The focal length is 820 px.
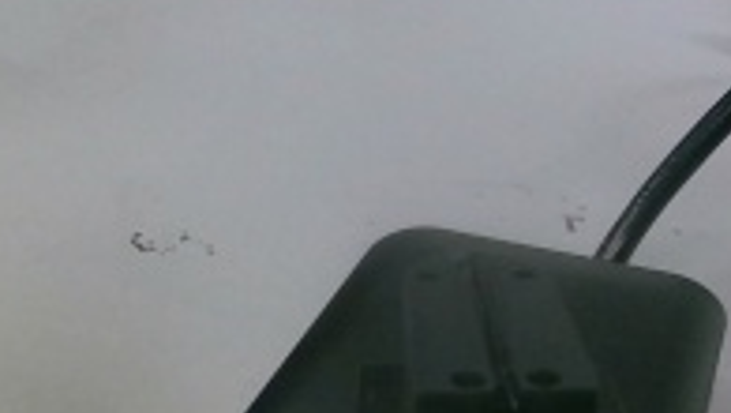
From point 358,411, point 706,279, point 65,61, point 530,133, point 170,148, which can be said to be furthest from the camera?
point 65,61

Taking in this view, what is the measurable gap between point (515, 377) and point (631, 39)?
0.913 feet

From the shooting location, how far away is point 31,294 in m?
0.237

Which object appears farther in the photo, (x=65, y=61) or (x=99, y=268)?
(x=65, y=61)

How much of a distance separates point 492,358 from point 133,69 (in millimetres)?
307

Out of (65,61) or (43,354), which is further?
(65,61)

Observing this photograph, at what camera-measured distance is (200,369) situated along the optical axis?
0.669 feet

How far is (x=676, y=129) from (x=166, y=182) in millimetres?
171

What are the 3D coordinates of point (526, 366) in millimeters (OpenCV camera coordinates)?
(16, 16, 80)

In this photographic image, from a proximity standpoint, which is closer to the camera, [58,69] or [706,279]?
[706,279]

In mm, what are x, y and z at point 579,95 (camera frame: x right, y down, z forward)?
(78, -40, 296)

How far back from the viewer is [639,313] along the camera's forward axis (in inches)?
4.05

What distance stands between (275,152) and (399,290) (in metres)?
0.181

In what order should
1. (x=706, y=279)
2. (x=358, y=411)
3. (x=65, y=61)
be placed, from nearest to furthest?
1. (x=358, y=411)
2. (x=706, y=279)
3. (x=65, y=61)

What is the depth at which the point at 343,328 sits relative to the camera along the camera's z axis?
0.375 ft

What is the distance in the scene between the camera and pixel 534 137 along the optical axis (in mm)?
276

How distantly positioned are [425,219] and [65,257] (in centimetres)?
11.0

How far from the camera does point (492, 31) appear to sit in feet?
1.146

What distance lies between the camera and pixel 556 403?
0.075 m

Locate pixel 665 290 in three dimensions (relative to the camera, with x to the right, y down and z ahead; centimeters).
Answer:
(4.3, 1.2, 11.5)

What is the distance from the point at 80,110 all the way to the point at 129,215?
0.279ft

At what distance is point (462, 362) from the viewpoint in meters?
0.082

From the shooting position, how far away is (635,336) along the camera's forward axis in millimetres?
96
